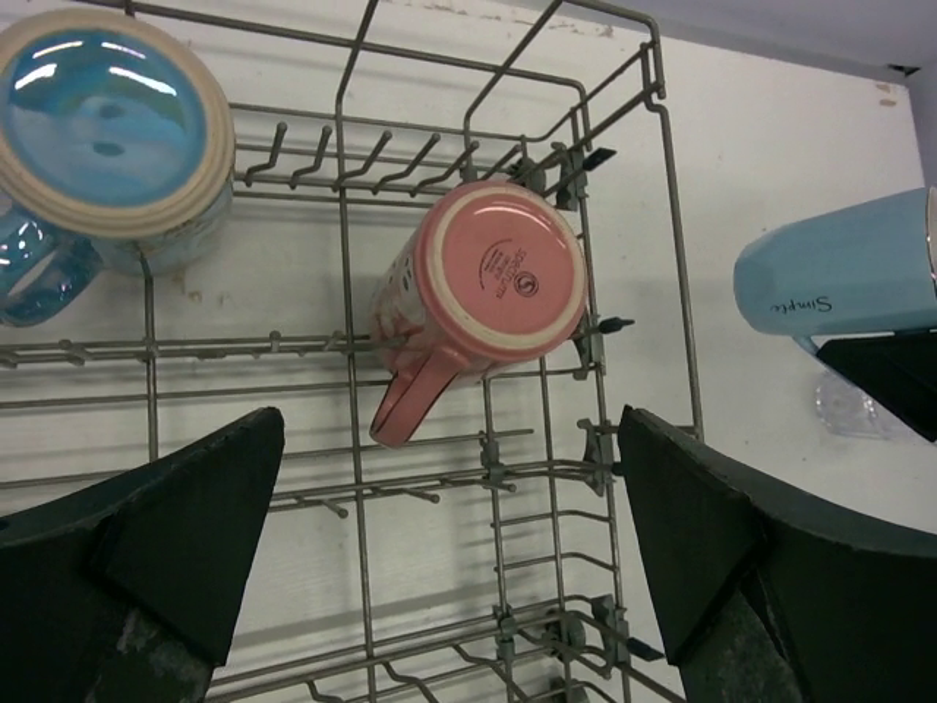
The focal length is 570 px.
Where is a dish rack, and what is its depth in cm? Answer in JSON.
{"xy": [571, 630], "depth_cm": 39.3}
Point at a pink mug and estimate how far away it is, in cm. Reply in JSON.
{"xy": [479, 296], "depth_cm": 25.1}
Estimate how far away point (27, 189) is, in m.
0.193
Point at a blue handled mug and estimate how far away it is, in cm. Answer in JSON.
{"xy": [854, 270], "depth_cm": 32.1}
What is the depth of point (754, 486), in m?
0.091
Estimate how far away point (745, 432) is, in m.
0.515
